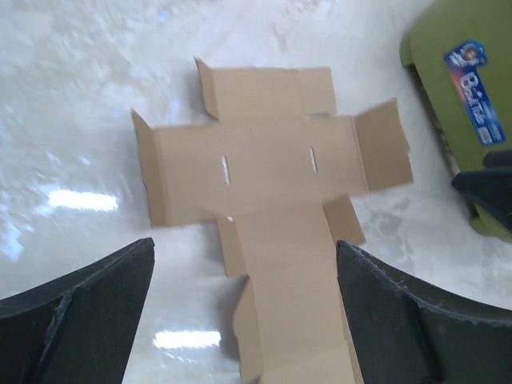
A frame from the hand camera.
the cardboard seen at <273, 171> sideways distance from gripper (m; positive means right): +0.022
jaw tips to the cardboard seen at <273, 171> forward along the approach axis (m): 0.165
the blue label horizontal side vs hand: right
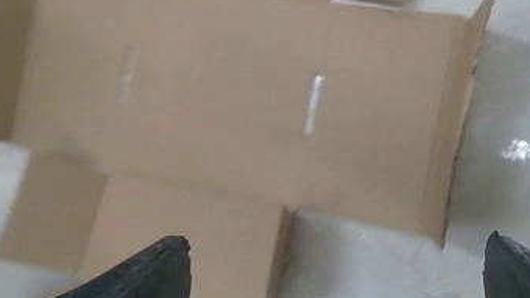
the box seen at <200, 95> sideways distance from gripper (m; positive means right): -0.069
jaw tips to the box seen at <200, 95> forward along the approach axis (m): 0.148
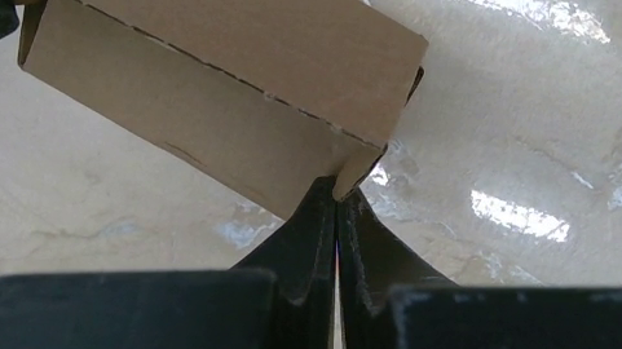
the box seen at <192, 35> sideways distance from gripper (m; use signs: + is right): -0.027
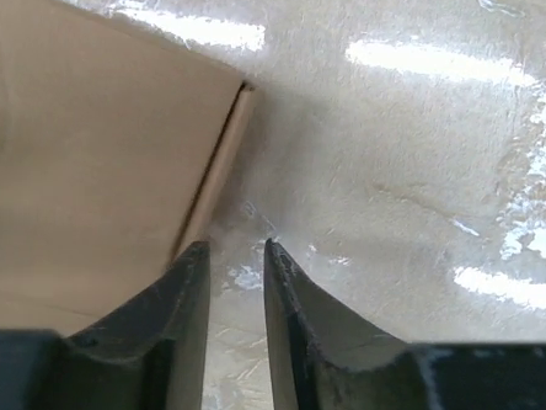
the box seen at <37, 154> sideways distance from gripper (m; use signs: + is right): -0.062
